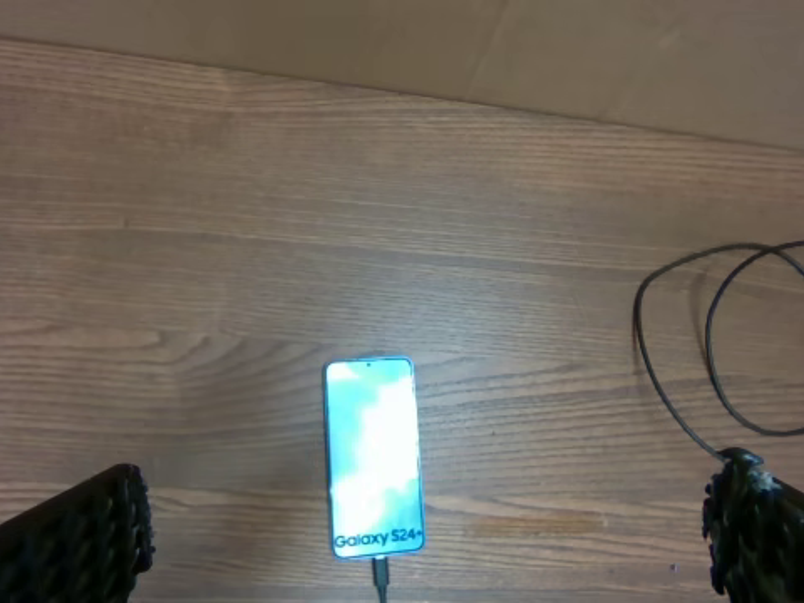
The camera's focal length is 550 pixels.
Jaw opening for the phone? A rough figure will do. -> Roughly 74 mm.
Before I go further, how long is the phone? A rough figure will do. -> 160 mm, roughly.
